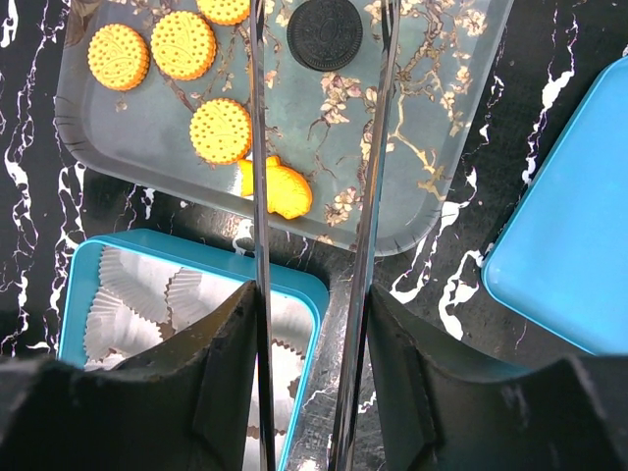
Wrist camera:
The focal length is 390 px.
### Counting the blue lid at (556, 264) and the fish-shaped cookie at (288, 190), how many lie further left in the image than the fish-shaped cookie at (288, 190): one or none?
None.

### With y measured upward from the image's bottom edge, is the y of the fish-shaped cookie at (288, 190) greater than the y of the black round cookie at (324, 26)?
No.

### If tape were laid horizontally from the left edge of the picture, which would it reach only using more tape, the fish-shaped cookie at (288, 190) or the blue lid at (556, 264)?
The blue lid.

